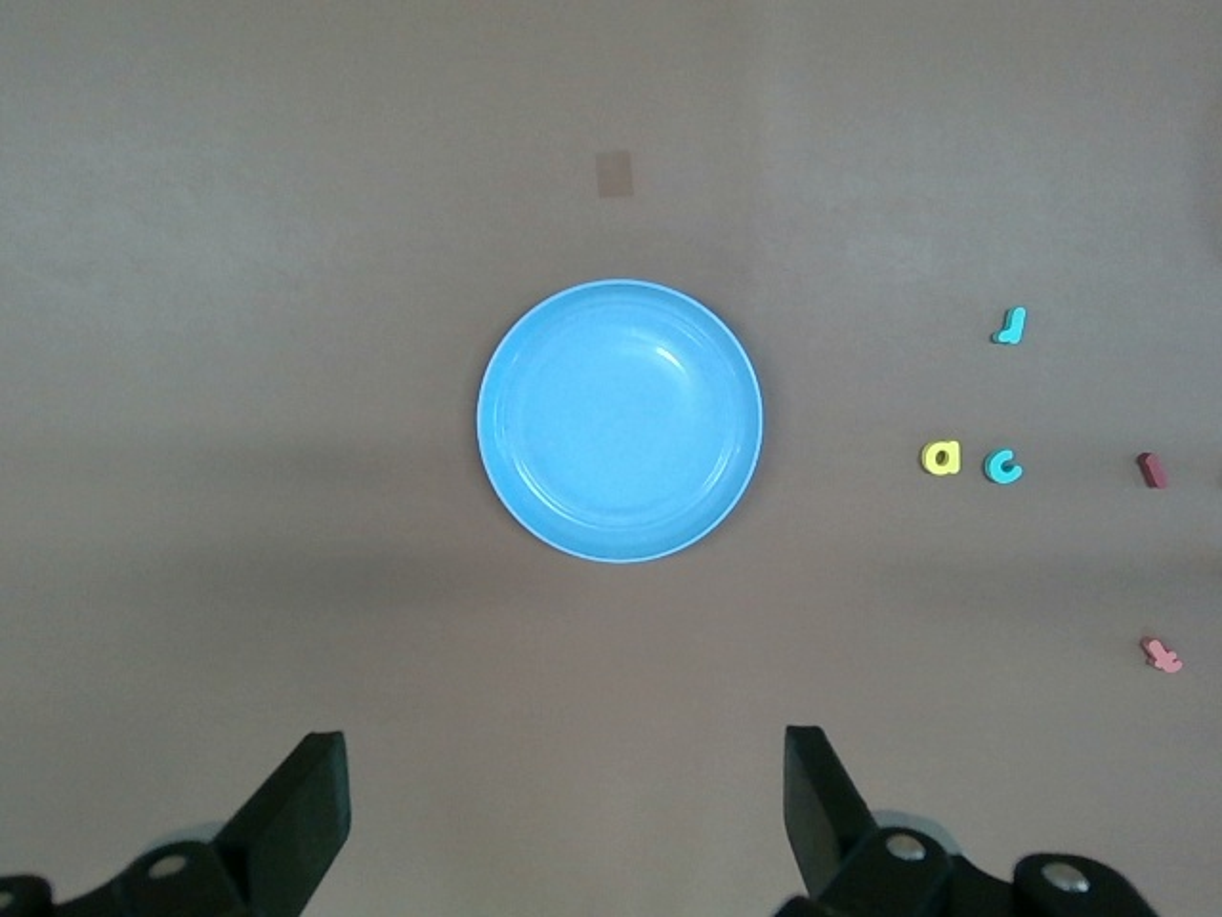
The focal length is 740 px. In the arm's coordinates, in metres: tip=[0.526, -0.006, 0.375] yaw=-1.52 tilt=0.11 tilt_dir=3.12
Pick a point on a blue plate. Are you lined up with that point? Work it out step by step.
Blue plate: pixel (619, 419)
Spot straight below the gripper: (606, 448)
Gap right in the image ≈ 0.010 m
Gap up in the image ≈ 0.021 m
Image right, in the arm's axes = (cos(yaw), sin(yaw)) = (cos(-1.52), sin(-1.52)) = (0.051, -0.999)
Image up, in the arm's axes = (-sin(yaw), cos(yaw)) = (0.999, 0.051)
Move = gap right · image right + gap up · image up = 0.010 · (0.051, -0.999) + 0.021 · (0.999, 0.051) = (0.021, -0.009) m
Target = tip + move = (0.526, -0.006) + (0.021, -0.009) = (0.547, -0.015) m
Distance to move = √(0.021² + (-0.009)²) = 0.023 m
Lined up (within 0.02 m)? 0.023 ≥ 0.02, so no
